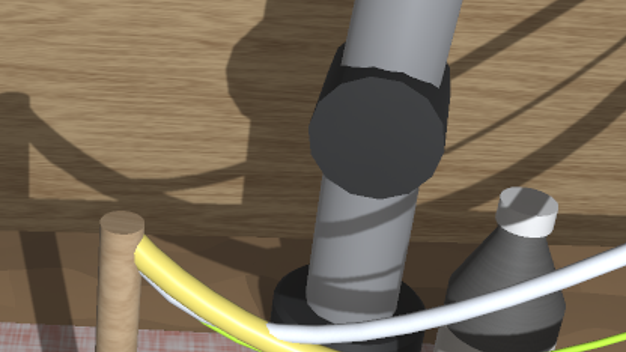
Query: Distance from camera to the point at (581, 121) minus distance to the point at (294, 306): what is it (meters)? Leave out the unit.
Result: 0.41
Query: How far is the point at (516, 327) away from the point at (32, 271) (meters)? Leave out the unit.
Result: 0.38
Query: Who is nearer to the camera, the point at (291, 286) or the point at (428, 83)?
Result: point at (428, 83)
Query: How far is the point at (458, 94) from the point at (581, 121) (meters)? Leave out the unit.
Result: 0.13
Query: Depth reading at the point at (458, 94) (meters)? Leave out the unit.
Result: 1.16
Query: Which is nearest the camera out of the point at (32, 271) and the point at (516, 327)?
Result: point at (516, 327)
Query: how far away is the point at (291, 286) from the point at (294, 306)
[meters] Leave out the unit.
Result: 0.02
